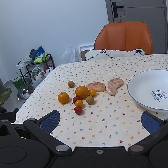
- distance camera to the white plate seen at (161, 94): 34 cm
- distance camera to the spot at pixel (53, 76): 63 cm
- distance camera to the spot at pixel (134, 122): 29 cm
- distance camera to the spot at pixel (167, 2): 121 cm
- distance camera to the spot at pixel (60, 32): 185 cm
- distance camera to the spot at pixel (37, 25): 185 cm
